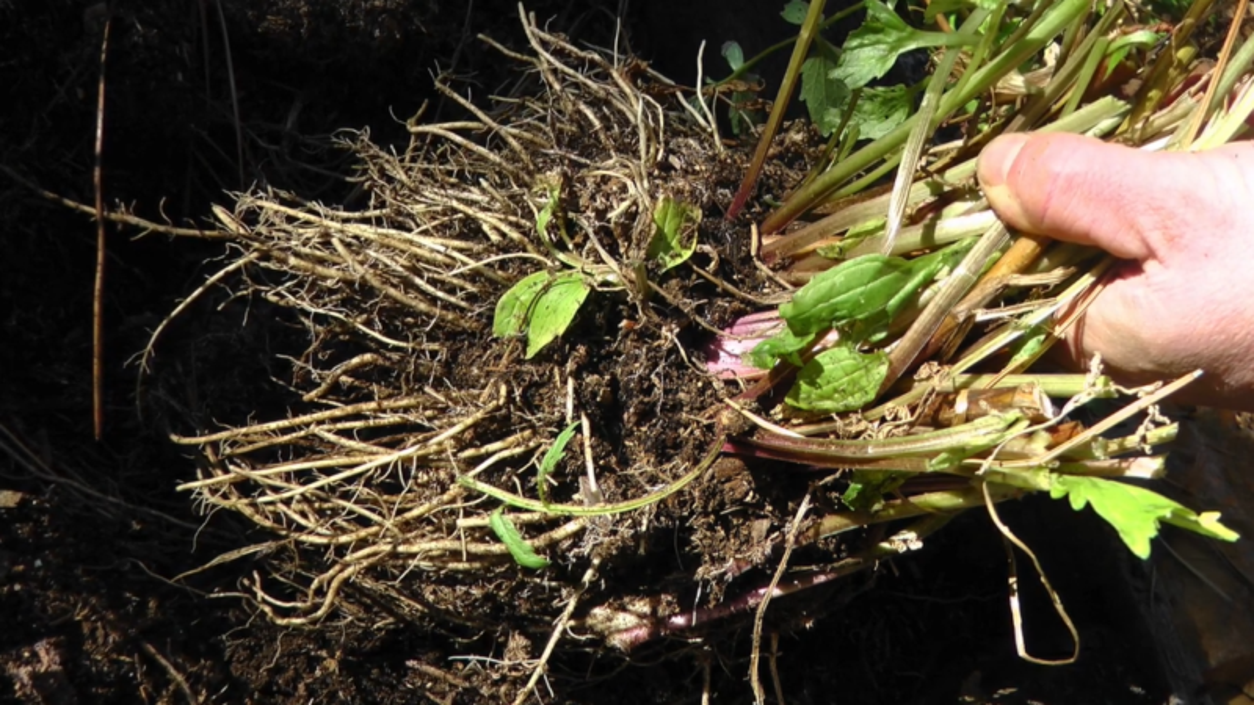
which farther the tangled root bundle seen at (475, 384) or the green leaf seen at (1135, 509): the tangled root bundle
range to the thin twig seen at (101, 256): 15.0 inches
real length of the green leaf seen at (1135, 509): 1.8 inches
